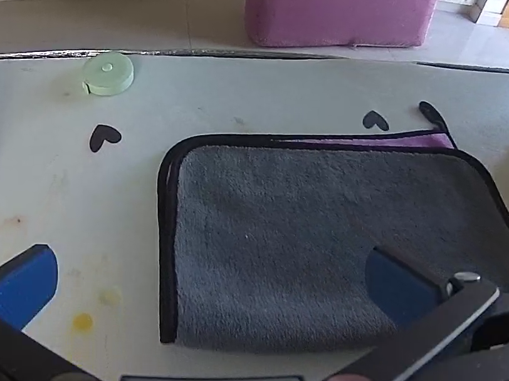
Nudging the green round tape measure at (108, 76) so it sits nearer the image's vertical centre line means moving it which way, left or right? right
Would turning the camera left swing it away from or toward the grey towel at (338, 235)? away from
